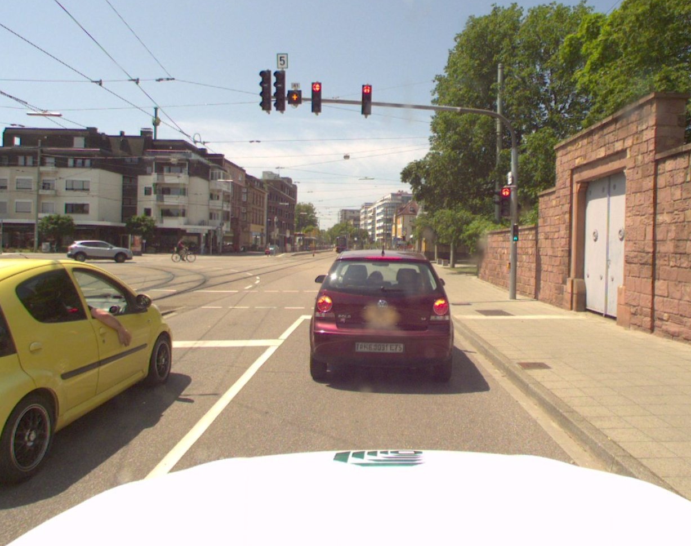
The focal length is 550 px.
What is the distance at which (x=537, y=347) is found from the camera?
7.50 m

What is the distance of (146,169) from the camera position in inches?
2927

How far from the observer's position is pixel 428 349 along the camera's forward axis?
5853 millimetres

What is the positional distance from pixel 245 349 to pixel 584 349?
4.72 m

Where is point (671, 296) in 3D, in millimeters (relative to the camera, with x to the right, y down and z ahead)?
(4986, 352, 8160)

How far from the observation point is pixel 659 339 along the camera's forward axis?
8097mm

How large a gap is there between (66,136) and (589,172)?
237 feet

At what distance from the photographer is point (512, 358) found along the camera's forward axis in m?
6.99

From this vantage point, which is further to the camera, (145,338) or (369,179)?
(369,179)

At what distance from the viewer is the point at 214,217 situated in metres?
77.5

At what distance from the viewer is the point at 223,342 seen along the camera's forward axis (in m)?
8.48

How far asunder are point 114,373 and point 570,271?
1043 cm

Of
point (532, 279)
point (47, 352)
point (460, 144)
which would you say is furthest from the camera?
point (460, 144)

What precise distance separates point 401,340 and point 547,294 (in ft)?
30.6

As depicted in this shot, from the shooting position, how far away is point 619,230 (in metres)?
10.4

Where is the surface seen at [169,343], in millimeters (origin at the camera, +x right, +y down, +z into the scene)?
(-1975, 781, 6330)

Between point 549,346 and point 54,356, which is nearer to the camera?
point 54,356

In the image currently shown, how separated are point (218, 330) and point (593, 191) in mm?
8329

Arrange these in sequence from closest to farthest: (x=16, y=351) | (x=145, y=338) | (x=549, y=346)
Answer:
(x=16, y=351)
(x=145, y=338)
(x=549, y=346)

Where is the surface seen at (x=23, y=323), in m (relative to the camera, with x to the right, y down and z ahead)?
(-2.18, 0.33, 3.85)

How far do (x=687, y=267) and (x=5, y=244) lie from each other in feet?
218

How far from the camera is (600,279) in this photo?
37.0 feet
